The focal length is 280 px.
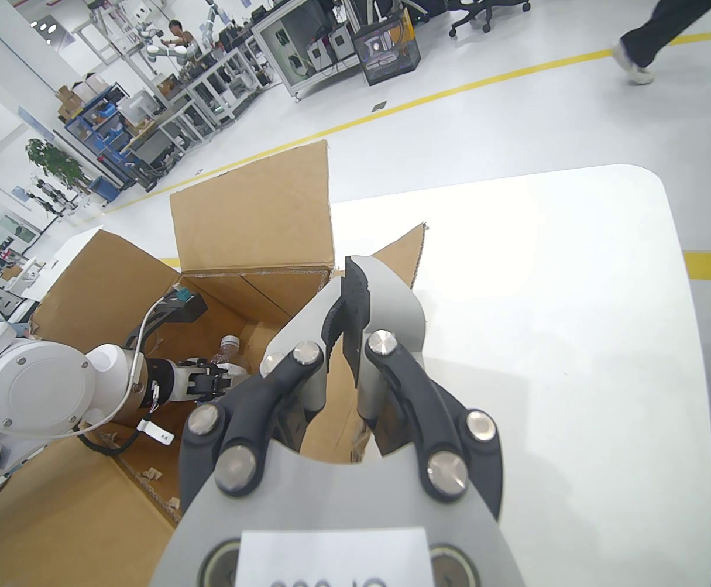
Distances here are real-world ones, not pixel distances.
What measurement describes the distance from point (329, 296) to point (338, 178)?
2069 millimetres

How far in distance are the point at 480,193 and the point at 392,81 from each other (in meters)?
2.879

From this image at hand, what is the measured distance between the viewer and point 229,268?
33.6 cm

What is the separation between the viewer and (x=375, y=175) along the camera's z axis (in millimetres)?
1827

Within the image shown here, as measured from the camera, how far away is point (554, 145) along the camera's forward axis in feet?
4.334

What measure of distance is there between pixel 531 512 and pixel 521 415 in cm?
8.0

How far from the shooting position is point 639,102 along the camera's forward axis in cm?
122.2

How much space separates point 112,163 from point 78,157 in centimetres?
57.9

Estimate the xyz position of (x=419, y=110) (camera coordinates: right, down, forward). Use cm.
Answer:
(49.1, -142.3, 204.8)

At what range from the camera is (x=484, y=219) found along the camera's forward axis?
41.1 cm

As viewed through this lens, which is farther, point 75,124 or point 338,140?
point 75,124

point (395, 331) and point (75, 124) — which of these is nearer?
point (395, 331)

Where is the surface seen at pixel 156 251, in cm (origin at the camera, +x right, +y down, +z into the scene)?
(-196.5, -41.4, 263.9)

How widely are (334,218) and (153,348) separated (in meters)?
0.399

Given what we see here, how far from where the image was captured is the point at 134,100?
3.942 m

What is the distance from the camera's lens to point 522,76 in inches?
68.41

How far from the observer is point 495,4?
2.228 meters

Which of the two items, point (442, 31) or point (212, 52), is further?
point (212, 52)

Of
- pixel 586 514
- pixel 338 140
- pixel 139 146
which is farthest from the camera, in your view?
pixel 139 146

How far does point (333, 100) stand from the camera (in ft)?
9.589

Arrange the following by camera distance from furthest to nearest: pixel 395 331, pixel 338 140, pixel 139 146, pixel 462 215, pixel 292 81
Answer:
pixel 139 146 → pixel 292 81 → pixel 338 140 → pixel 462 215 → pixel 395 331

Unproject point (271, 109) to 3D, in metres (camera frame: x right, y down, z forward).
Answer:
(-1.216, -2.647, 3.771)

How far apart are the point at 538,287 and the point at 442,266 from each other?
12.5 cm
